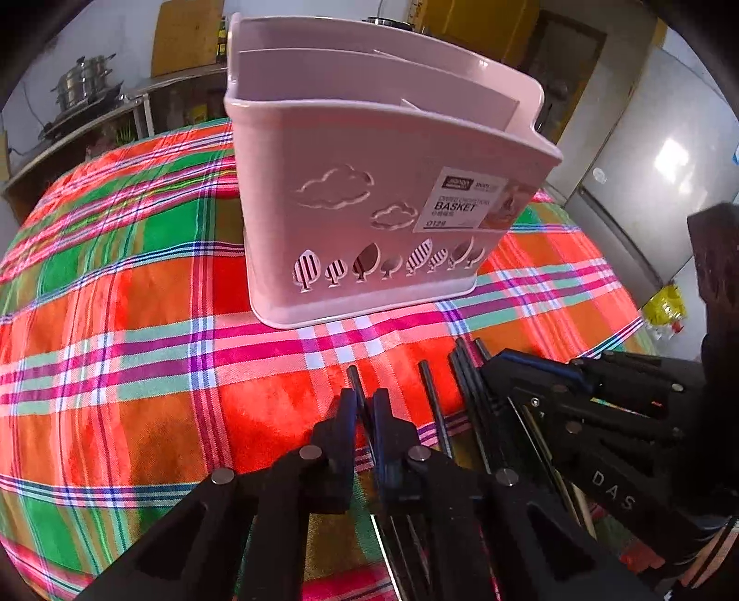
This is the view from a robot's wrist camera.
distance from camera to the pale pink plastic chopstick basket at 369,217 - 4.0 inches
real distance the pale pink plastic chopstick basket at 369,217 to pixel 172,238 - 5.4 inches
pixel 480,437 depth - 5.0 inches
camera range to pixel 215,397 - 4.5 inches
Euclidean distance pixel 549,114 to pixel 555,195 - 65.1 inches
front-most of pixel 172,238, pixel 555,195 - pixel 172,238
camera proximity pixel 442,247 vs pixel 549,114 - pixel 442,247
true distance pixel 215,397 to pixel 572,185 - 120.6 inches
